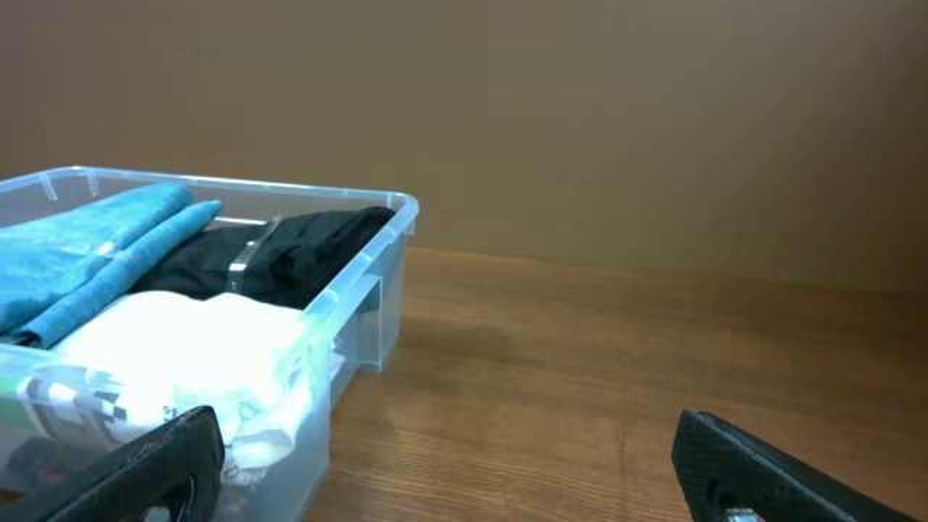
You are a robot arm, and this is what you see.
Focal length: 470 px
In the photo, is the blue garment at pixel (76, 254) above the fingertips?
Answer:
yes
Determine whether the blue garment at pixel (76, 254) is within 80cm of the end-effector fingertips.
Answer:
yes
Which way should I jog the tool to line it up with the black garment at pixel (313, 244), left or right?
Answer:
left
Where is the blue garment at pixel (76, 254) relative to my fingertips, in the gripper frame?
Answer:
left 28.4cm, then down 6.8cm, then forward 23.9cm
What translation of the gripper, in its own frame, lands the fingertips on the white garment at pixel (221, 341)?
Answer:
left 15.2cm, then down 9.9cm, then forward 17.4cm
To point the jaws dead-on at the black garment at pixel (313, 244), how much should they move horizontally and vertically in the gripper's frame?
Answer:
left 11.1cm, then down 6.5cm
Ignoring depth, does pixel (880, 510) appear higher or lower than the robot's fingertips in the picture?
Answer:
lower
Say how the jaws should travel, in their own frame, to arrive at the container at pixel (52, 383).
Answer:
left 19.9cm, then down 7.8cm, then forward 10.8cm
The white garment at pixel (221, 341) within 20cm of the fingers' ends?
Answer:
no
